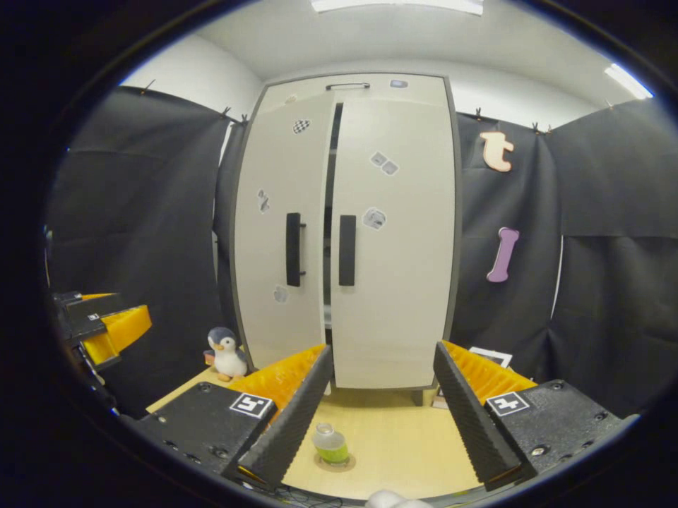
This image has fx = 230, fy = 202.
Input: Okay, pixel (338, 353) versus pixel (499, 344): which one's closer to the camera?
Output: pixel (338, 353)
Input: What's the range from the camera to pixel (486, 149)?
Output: 83.4 centimetres
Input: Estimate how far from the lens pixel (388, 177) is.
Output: 40.2 centimetres
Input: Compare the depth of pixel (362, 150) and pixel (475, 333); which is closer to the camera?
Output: pixel (362, 150)
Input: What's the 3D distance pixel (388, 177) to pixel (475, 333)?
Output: 99.7 centimetres
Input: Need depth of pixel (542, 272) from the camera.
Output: 78.2 centimetres
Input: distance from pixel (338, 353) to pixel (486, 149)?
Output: 117.3 centimetres
